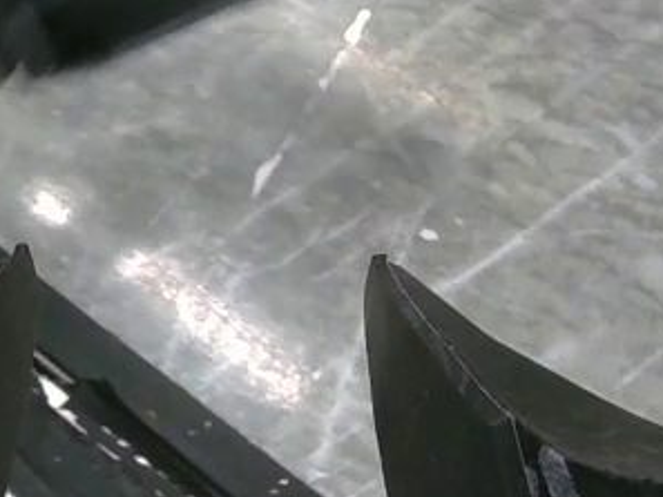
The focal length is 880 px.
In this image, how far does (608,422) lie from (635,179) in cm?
34.5

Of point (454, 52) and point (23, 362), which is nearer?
point (23, 362)

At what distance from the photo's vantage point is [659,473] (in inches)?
2.60

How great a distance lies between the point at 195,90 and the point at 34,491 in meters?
0.231

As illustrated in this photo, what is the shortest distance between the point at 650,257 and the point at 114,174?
26.7 centimetres

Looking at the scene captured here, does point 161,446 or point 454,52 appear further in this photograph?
point 161,446

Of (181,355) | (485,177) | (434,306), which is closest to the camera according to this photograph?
(434,306)

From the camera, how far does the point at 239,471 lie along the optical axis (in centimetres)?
44.7

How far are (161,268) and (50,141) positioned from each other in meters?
0.099

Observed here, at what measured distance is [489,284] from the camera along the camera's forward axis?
0.422m

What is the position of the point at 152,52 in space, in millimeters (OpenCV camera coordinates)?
(-97, -106, 462)

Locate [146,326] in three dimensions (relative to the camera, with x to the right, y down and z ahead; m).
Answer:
(-0.098, 0.041, 0.457)

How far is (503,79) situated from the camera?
424mm

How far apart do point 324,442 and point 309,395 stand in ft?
0.076

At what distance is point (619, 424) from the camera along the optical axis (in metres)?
0.086

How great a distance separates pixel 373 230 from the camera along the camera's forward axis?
1.424 feet

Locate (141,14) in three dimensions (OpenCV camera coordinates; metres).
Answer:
(-0.051, -0.063, 0.229)

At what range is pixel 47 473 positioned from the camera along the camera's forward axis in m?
0.464

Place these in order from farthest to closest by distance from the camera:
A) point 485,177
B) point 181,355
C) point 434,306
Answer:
point 181,355 > point 485,177 > point 434,306

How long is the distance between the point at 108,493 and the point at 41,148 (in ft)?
0.622

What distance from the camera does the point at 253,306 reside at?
0.445 m

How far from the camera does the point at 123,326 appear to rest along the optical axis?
0.460 meters

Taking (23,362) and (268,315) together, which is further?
(268,315)
